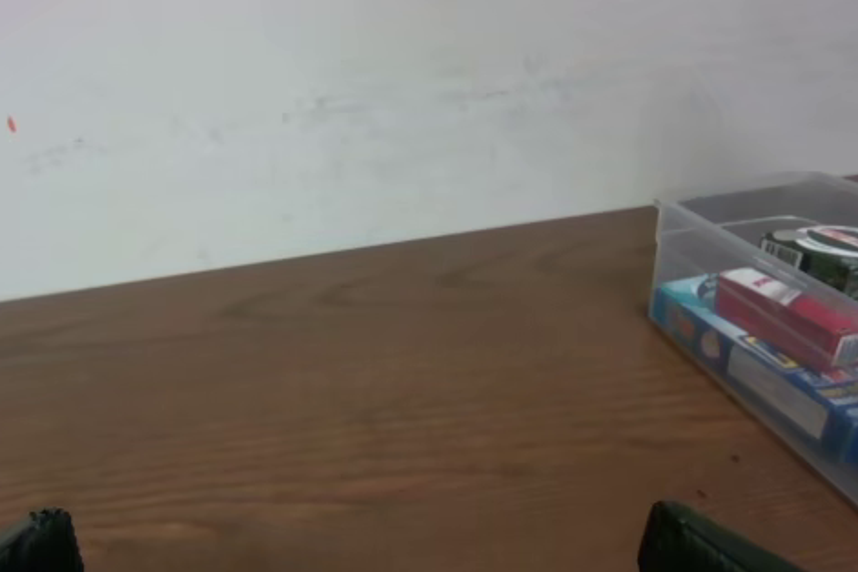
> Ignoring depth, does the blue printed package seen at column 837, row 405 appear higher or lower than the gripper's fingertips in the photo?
higher
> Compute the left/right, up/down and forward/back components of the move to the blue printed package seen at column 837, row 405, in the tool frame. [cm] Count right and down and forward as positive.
[25.7, 9.9, 18.5]
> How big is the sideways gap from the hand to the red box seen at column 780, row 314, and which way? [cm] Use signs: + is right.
25.6
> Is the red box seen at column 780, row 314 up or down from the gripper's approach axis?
down
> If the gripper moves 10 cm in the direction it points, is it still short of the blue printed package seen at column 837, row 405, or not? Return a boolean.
true
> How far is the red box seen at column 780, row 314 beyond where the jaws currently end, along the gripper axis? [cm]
24.1
